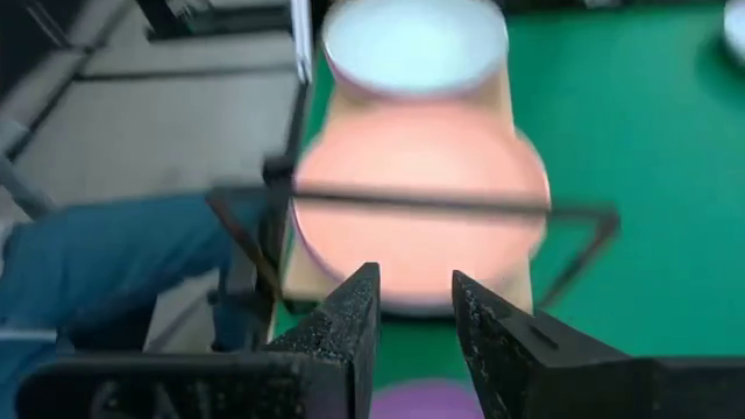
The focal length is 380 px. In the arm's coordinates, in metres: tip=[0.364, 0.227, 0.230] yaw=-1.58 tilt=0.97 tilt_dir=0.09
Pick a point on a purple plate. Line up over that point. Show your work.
Purple plate: at (420, 399)
Spot straight below the gripper: (429, 395)
Offset right in the picture: about -0.007 m
Offset up in the picture: about -0.002 m
Picture right, in the arm's axes = (cos(yaw), sin(yaw)) = (cos(-1.58), sin(-1.58)) = (-0.009, -1.000)
Picture up, in the arm's axes = (-sin(yaw), cos(yaw)) = (1.000, -0.009)
Move = offset right * picture right + offset up * picture up = -0.007 * (-0.009, -1.000) + (-0.002) * (1.000, -0.009) = (-0.002, 0.007) m
New position = tip + move = (0.364, 0.227) + (-0.002, 0.007) = (0.362, 0.234) m
Length of the move = sqrt((-0.002)^2 + 0.007^2) = 0.007 m
Lined up before the move (within 0.02 m)? 0.007 < 0.02, so yes
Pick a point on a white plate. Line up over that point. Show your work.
White plate: at (410, 47)
Spot straight below the gripper: (429, 395)
Offset right in the picture: about 0.008 m (measured in the arm's xy plane; from this camera angle, the point appears left of the landing spot)
Offset up in the picture: about 0.328 m
Picture right, in the arm's axes = (cos(yaw), sin(yaw)) = (cos(-1.58), sin(-1.58)) = (-0.009, -1.000)
Picture up, in the arm's axes = (-sin(yaw), cos(yaw)) = (1.000, -0.009)
Move = offset right * picture right + offset up * picture up = 0.008 * (-0.009, -1.000) + 0.328 * (1.000, -0.009) = (0.328, -0.011) m
New position = tip + move = (0.364, 0.227) + (0.328, -0.011) = (0.692, 0.216) m
Length of the move = sqrt(0.328^2 + (-0.011)^2) = 0.328 m
Lined up before the move (within 0.02 m)? 0.328 >= 0.02, so no
